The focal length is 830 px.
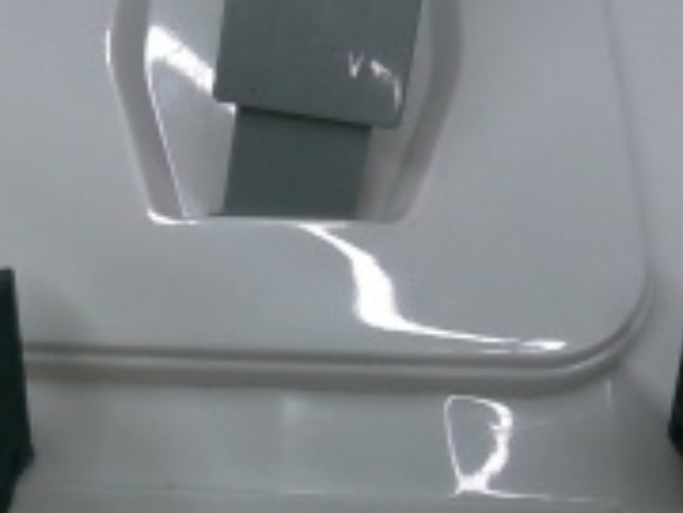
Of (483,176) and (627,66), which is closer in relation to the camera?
(483,176)

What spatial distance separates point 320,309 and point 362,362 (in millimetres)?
10

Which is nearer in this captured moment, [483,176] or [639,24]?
[483,176]

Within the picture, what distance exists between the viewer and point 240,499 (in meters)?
0.095

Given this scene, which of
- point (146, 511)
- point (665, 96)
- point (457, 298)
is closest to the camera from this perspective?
point (146, 511)

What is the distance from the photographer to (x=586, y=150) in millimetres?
141

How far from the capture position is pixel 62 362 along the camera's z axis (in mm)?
106

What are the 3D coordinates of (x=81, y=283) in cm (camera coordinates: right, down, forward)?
(-3.7, 0.4, 11.5)

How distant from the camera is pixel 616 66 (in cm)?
15.8

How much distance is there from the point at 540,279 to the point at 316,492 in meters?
0.045

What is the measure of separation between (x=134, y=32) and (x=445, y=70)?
2.35 inches

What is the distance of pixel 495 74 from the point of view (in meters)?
0.154

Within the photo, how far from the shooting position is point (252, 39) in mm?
126

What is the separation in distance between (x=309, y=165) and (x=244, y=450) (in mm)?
50

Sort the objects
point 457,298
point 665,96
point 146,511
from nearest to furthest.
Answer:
point 146,511, point 457,298, point 665,96

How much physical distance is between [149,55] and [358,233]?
0.061 metres

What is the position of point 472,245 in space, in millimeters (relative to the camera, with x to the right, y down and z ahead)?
(19, -2, 124)

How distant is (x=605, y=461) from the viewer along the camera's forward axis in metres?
0.101

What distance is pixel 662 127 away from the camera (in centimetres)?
14.8

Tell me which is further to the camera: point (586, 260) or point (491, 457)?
point (586, 260)

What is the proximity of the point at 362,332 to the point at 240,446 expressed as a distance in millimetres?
22

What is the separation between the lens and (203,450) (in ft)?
0.329

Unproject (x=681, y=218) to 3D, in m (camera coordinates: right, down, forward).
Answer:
(0.053, -0.006, 0.134)
